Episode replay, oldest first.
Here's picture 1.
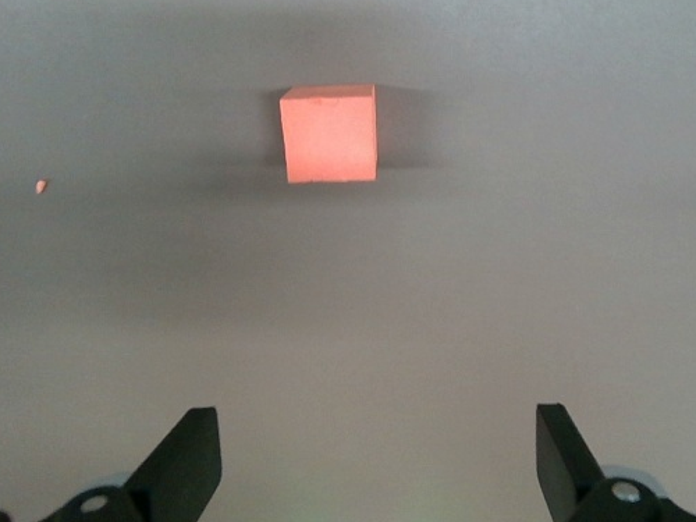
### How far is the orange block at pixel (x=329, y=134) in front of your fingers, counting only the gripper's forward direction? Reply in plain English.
About 8.6 in.

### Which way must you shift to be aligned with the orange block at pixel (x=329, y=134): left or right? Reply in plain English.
Should be left.

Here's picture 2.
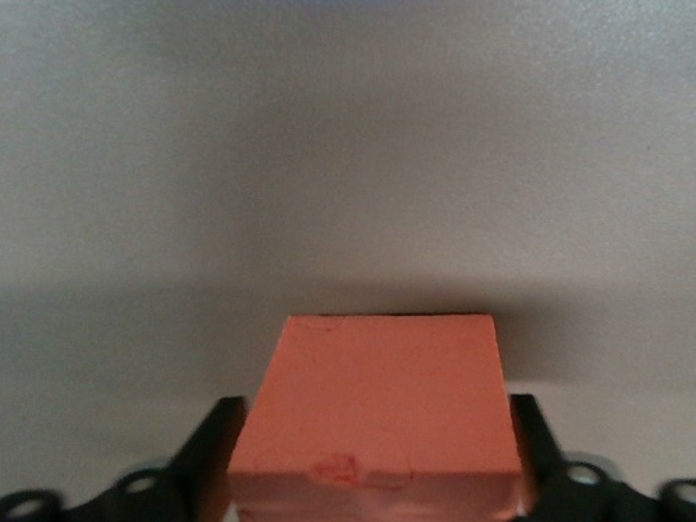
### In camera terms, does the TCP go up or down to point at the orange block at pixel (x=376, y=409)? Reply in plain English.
Up, in its own frame.

